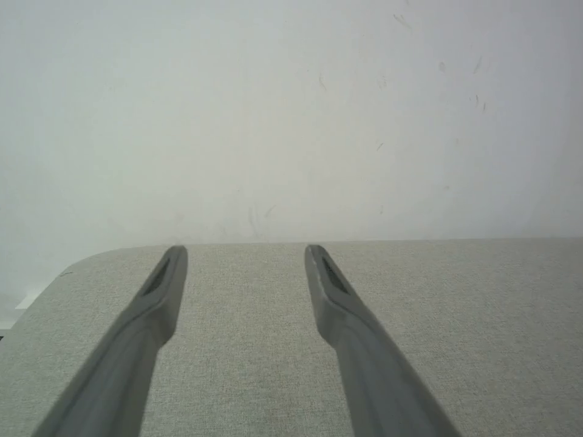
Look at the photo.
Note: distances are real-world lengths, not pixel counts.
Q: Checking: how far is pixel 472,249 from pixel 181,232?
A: about 0.506 m
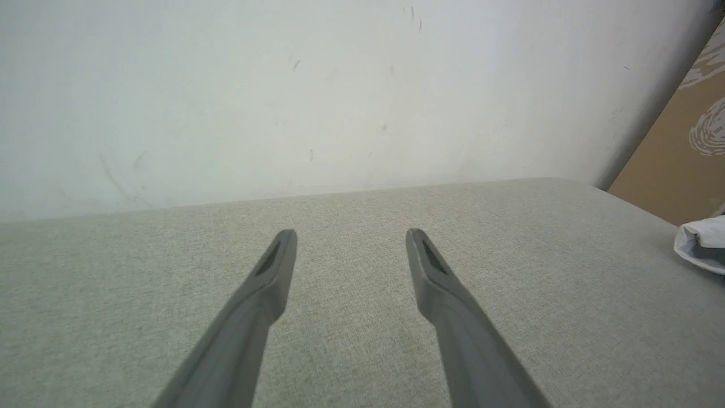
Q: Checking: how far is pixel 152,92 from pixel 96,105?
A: about 0.063 m
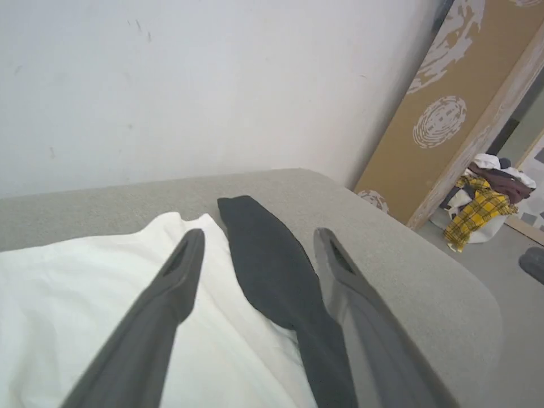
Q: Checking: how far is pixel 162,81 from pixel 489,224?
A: about 1.573 m
